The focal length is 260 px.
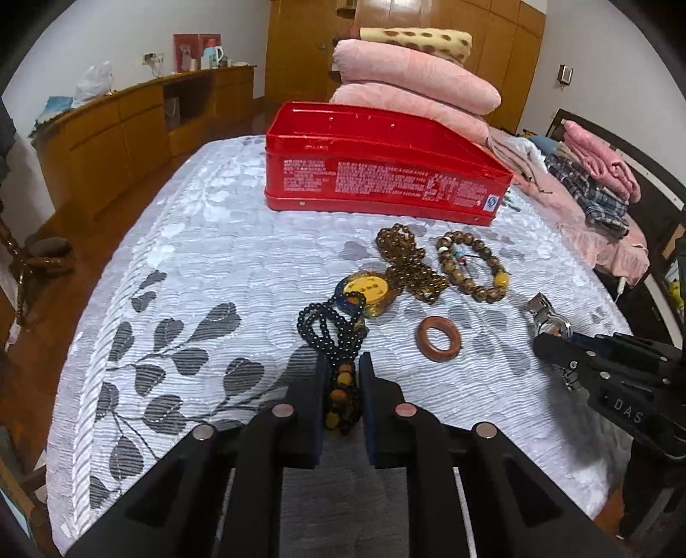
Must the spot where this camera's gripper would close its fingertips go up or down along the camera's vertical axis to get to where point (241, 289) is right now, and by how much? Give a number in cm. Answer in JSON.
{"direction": "up", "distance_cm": 3.7}

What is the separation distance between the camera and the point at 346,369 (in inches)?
4.42

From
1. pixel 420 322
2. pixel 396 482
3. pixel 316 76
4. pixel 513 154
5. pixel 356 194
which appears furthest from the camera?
pixel 316 76

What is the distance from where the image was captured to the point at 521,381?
0.136m

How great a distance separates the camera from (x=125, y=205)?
3.268 ft

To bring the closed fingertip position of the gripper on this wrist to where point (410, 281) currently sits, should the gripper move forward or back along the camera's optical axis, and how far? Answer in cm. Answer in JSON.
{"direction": "forward", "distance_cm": 4.5}

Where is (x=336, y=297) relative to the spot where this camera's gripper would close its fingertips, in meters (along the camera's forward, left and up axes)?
(0.025, 0.004, 0.032)

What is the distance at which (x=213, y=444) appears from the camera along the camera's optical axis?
0.058 m

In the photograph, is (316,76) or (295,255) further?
(316,76)

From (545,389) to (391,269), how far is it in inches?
5.60

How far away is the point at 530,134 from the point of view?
1.640m

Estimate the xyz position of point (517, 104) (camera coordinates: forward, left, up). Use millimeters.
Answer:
(2172, -2250, 2428)

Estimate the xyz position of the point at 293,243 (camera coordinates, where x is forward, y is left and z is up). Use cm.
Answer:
(19.5, 3.7, 3.7)

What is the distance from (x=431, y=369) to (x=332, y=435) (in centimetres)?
6.6

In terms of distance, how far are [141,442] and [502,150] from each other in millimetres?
1182

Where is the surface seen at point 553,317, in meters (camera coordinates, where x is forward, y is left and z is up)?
(0.147, -0.155, -0.019)

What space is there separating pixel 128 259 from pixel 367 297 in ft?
0.633

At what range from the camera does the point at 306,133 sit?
36.0 centimetres

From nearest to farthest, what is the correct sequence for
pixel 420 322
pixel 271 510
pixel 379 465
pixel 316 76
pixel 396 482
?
1. pixel 271 510
2. pixel 379 465
3. pixel 396 482
4. pixel 420 322
5. pixel 316 76

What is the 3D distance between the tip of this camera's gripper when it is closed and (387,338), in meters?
0.033

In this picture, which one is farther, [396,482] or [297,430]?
[396,482]

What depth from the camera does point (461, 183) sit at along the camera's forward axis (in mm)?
217

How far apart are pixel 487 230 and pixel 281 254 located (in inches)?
8.60

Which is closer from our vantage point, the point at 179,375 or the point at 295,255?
the point at 179,375

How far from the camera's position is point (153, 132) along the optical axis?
42.94 inches

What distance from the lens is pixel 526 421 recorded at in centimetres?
11.7

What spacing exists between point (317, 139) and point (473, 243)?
0.166 m
